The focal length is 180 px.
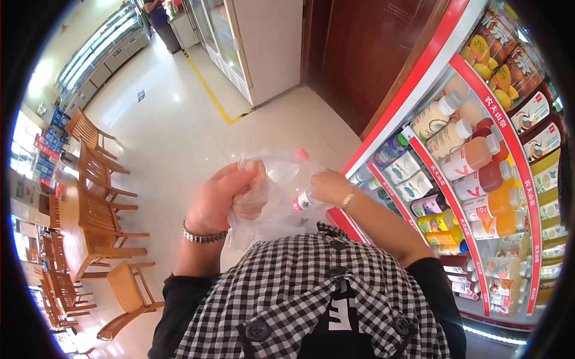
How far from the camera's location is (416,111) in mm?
394

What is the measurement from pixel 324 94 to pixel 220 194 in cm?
172.7

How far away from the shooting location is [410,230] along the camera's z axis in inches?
11.91

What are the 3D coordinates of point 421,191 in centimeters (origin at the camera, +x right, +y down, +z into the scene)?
(40.9, 2.2, 48.1)

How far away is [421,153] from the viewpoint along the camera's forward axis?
0.374 m

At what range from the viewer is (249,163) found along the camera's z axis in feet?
0.654

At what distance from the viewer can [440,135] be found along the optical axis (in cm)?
30.4

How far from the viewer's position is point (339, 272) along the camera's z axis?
18.9 centimetres

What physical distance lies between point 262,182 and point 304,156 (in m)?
0.216

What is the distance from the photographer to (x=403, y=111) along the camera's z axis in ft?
1.125

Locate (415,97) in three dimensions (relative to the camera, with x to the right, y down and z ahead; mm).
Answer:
(258, -182, 290)

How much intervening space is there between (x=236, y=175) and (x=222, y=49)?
171.1cm

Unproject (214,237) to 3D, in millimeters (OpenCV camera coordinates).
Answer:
(-109, 74, 235)

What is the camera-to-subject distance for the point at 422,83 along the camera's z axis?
0.250 meters

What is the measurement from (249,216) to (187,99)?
7.451ft

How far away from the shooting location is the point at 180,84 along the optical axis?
1.923 meters

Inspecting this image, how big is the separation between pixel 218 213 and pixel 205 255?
9.0 centimetres
